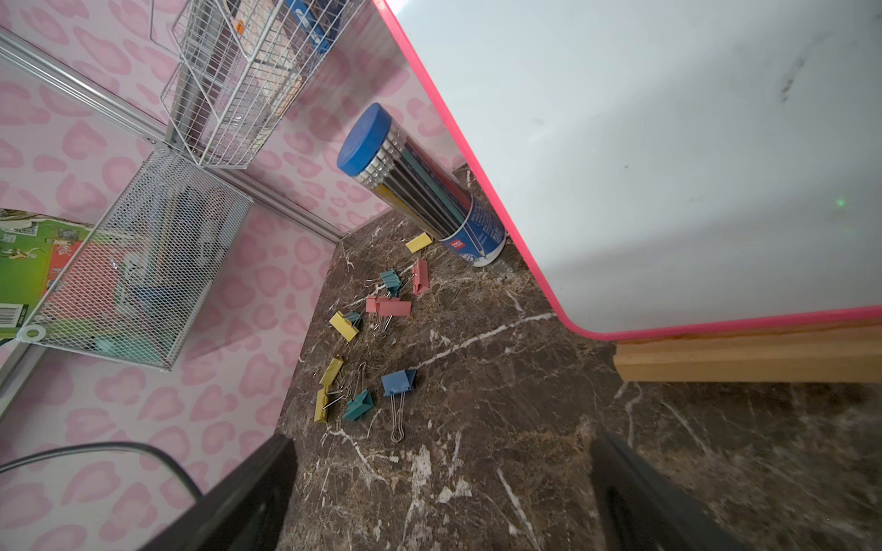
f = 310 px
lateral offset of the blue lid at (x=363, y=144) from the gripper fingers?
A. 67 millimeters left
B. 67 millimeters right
A. 67 millimeters left
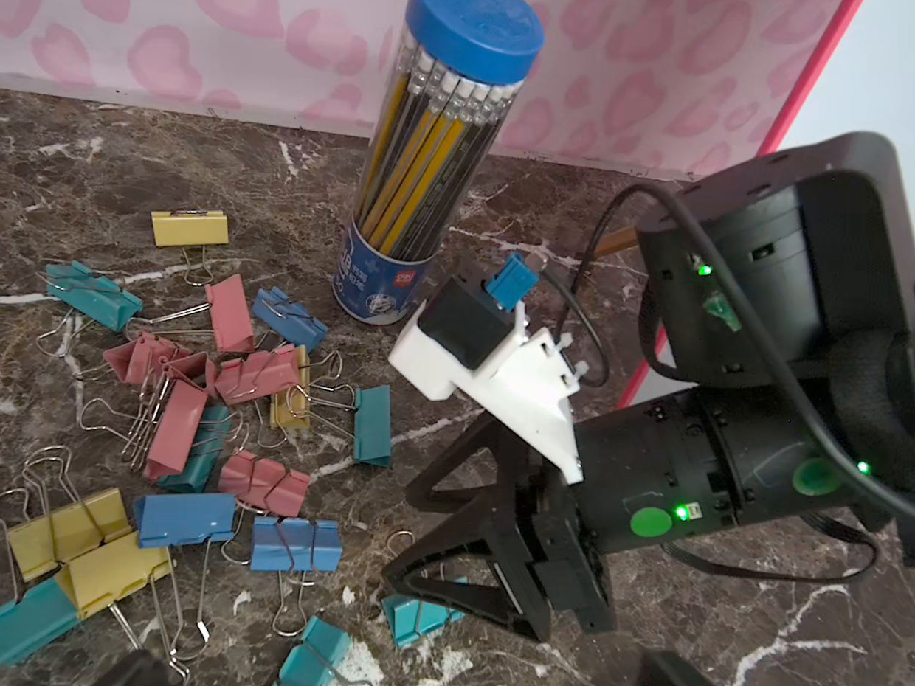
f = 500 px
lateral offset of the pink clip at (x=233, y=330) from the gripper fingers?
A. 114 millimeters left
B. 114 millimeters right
A. 114 millimeters left
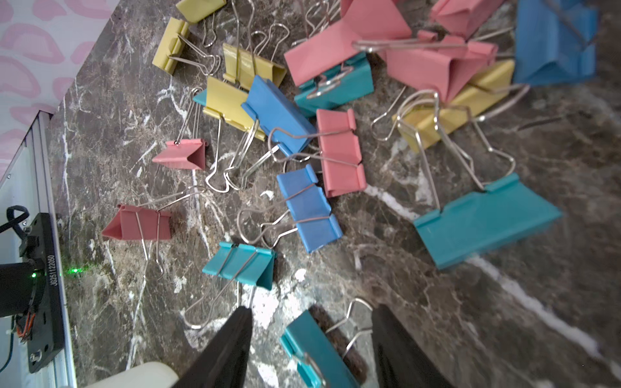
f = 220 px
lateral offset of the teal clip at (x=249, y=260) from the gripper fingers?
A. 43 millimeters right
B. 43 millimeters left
B. 43 millimeters left
